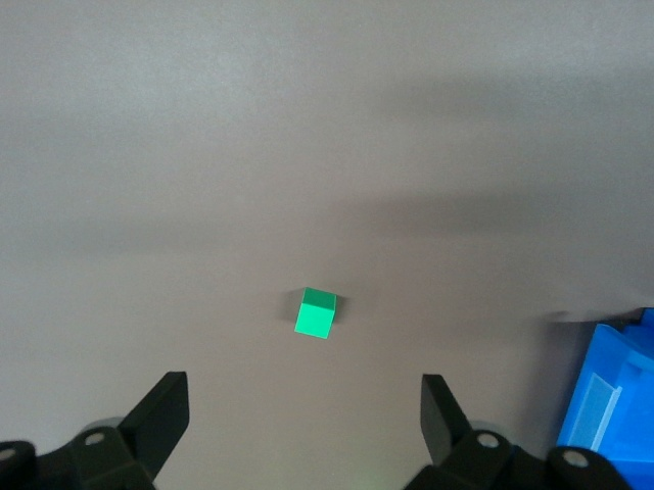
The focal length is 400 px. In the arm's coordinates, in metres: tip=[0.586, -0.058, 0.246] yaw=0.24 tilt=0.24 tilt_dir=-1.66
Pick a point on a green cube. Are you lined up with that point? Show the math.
Green cube: pixel (317, 313)
Where the gripper would land: (338, 234)
Error right in the picture ≈ -0.020 m
Error up in the picture ≈ -0.075 m
Picture right, in the arm's axes = (cos(yaw), sin(yaw)) = (cos(0.24), sin(0.24)) = (0.971, 0.238)
Picture up, in the arm's axes = (-sin(yaw), cos(yaw)) = (-0.238, 0.971)
Move = error right * picture right + error up * picture up = -0.020 * (0.971, 0.238) + (-0.075) * (-0.238, 0.971) = (-0.002, -0.078) m
New position = tip + move = (0.586, -0.058) + (-0.002, -0.078) = (0.584, -0.136) m
Distance to move = sqrt((-0.002)^2 + (-0.078)^2) = 0.078 m
Lined up (within 0.02 m)? 0.078 >= 0.02, so no
